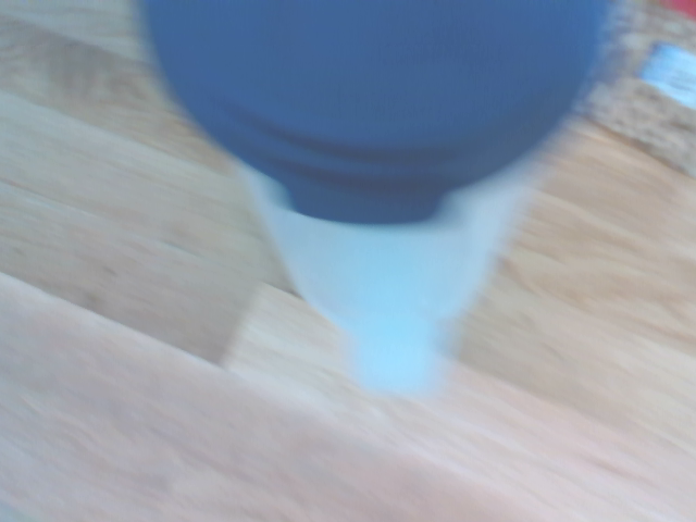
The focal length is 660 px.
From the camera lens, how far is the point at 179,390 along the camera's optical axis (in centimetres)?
34.2

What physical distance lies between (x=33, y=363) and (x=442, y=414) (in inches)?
8.44

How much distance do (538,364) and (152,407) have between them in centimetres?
19.9

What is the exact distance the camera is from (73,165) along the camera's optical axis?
386 millimetres

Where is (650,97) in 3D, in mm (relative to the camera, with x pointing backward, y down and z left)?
(-385, -91, -174)

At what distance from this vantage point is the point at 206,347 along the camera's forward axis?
34.8 centimetres

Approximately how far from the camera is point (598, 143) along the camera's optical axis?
380 millimetres

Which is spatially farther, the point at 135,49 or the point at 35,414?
the point at 135,49

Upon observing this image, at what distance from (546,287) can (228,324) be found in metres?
0.171

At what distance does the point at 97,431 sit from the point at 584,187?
0.954ft

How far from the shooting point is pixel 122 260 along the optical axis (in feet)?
1.199

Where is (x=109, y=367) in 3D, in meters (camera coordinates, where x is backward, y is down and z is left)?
(-0.347, 0.059, 0.125)

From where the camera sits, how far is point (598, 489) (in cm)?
32.1

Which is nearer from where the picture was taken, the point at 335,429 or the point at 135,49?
the point at 335,429

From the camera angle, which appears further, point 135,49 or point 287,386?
point 135,49

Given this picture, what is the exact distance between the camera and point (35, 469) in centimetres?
33.3

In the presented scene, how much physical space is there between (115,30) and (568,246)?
0.303 m

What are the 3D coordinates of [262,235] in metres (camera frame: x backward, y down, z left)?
(-0.369, -0.011, 0.049)

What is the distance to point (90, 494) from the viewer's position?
12.92 inches

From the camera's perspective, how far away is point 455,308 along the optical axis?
0.351 meters

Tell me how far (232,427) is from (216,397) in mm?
17
